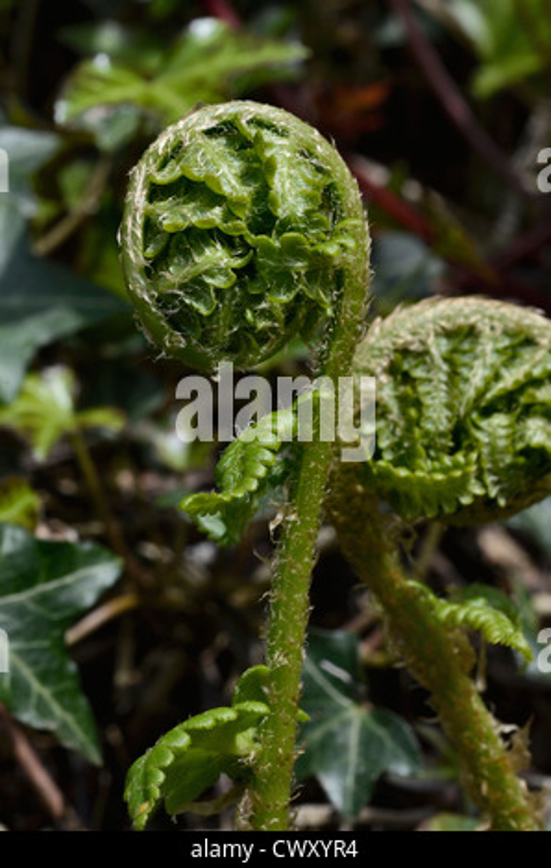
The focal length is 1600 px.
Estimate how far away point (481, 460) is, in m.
0.296
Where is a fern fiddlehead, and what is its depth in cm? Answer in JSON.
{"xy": [237, 301], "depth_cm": 27.3}
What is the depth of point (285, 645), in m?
0.276
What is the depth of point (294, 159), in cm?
26.9
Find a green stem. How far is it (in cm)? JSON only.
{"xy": [304, 558], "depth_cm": 27.8}
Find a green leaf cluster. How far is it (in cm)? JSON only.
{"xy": [198, 752], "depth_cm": 27.6}
